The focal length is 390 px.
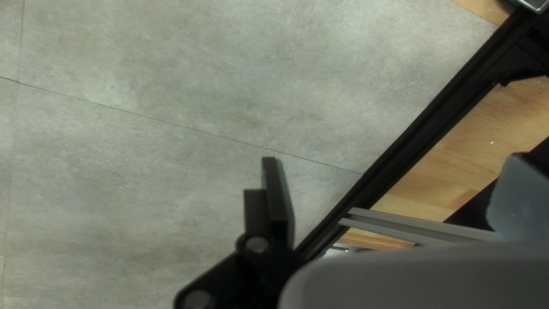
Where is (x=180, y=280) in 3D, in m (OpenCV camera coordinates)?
(-0.117, 0.157, 0.471)

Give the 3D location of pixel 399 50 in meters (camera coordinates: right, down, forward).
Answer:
(0.092, -0.077, 0.296)

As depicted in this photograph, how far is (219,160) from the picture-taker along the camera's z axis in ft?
1.119

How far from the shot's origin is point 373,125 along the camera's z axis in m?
0.345

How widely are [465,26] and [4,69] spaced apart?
1.061 feet

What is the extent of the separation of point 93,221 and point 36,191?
0.203 feet

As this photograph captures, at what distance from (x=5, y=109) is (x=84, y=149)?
6.2 centimetres

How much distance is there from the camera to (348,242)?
0.460m

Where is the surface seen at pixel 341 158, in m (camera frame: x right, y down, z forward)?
(0.062, 0.004, 0.366)

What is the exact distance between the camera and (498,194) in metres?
0.155

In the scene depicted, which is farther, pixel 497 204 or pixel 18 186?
pixel 18 186

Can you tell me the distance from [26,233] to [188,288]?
1.151 feet

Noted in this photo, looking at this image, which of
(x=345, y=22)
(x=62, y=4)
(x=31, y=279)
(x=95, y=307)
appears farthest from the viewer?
(x=95, y=307)

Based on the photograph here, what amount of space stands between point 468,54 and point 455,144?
0.103 m

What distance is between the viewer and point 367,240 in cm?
46.3

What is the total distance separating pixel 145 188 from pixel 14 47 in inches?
6.15

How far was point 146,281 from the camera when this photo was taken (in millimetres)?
461

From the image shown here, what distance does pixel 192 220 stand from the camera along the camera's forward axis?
39.4 centimetres

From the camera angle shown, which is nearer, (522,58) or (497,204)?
(497,204)

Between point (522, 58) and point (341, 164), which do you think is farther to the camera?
point (341, 164)

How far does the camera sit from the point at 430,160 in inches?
15.51

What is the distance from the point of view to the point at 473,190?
440 mm

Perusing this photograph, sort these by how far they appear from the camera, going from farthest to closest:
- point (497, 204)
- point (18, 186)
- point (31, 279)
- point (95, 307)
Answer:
point (95, 307)
point (31, 279)
point (18, 186)
point (497, 204)
